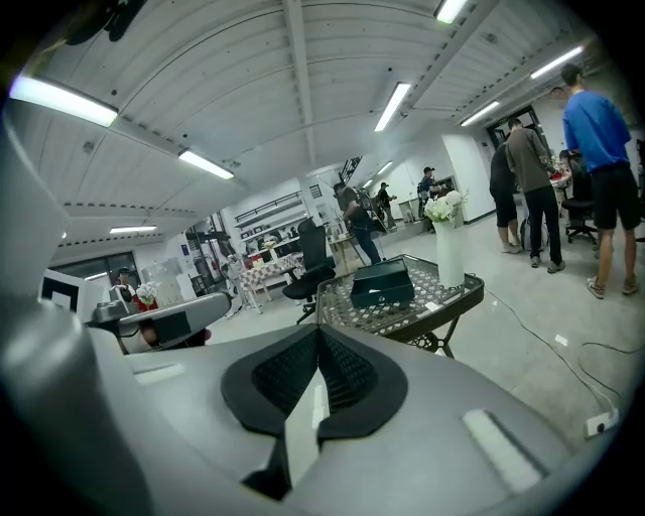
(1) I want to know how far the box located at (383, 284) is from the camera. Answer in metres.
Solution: 0.63 m
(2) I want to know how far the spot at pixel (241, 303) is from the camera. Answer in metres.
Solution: 3.25 m
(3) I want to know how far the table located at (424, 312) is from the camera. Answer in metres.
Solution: 0.39 m
